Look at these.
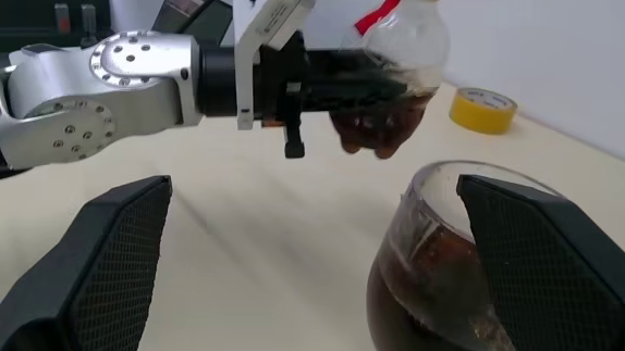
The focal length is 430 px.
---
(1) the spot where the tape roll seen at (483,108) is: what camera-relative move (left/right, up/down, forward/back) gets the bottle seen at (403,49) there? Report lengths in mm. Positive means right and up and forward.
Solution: +228, -4, +353
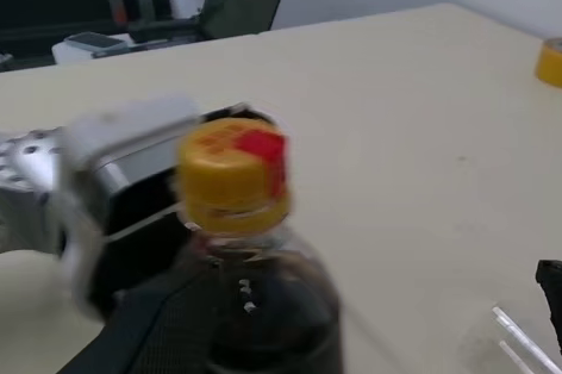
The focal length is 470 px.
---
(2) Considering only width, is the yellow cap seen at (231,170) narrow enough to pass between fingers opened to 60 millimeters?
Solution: Yes.
